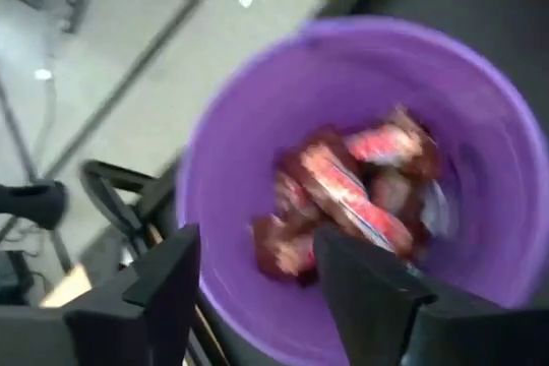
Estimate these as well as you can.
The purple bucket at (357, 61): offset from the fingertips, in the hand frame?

Right 52 mm, then up 58 mm, then forward 73 mm

